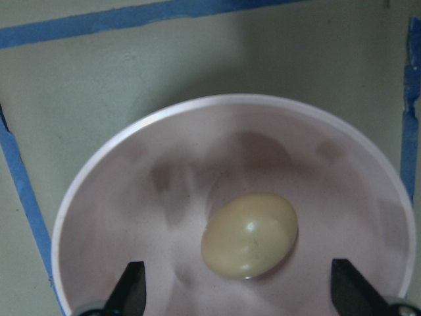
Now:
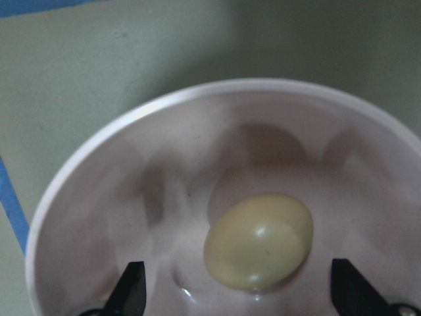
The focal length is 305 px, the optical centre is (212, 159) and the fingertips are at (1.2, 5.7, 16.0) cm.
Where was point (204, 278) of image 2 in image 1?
[203, 272]
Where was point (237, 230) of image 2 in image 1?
[230, 225]
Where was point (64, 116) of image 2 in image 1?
[80, 126]
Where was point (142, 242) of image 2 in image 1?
[147, 238]
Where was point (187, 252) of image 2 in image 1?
[186, 248]
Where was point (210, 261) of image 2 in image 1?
[206, 252]
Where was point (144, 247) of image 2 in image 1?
[148, 242]
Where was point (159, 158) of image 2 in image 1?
[165, 160]
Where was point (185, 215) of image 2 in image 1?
[185, 214]
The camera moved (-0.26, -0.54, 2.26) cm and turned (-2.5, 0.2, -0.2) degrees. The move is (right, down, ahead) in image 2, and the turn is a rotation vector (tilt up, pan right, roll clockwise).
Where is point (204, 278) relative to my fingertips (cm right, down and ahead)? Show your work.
In image 1: (203, 272)
Lens distortion: small
Corrected for the turn = (203, 272) rotated by (2.5, -0.2, 0.2) degrees = (202, 257)
Parallax in y = 257 - 278 = -21 px
Pixels from centre = 257 - 159 = 98 px
Depth = (focal length * move down - pixels from centre * move ahead) / parallax = (305 * (-0.54) - 98 * 2.26) / (-21) = (-164.7 - 221.48) / (-21) = -386.18 / (-21) = 18.4 cm
Right of the camera = (x - centre x) * depth / focal length = (204 - 212) * 18.4 / 305 = -0.5 cm
Down from the camera = (y - centre y) * depth / focal length = (278 - 159) * 18.4 / 305 = 7.2 cm
Offset = (right, down, depth) - fingertips = (-0.5, 7.2, 18.4) - (1.2, 5.7, 16.0) = (-1.7, 1.5, 2.4) cm
If I closed now, would that point be between the fingertips? no
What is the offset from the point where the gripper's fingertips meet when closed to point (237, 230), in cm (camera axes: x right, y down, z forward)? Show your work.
In image 1: (230, 225)
Lens distortion: small
Corrected for the turn = (230, 225) rotated by (2.5, -0.2, 0.2) degrees = (229, 211)
Parallax in y = 211 - 230 = -19 px
Pixels from centre = 211 - 159 = 52 px
Depth = (focal length * move down - pixels from centre * move ahead) / parallax = (305 * (-0.54) - 52 * 2.26) / (-19) = (-164.7 - 117.52) / (-19) = -282.22 / (-19) = 14.9 cm
Right of the camera = (x - centre x) * depth / focal length = (237 - 212) * 14.9 / 305 = 1.2 cm
Down from the camera = (y - centre y) * depth / focal length = (230 - 159) * 14.9 / 305 = 3.5 cm
Offset = (right, down, depth) - fingertips = (1.2, 3.5, 14.9) - (1.2, 5.7, 16.0) = (0.0, -2.2, -1.1) cm
If I closed now, would that point be between the fingertips? no
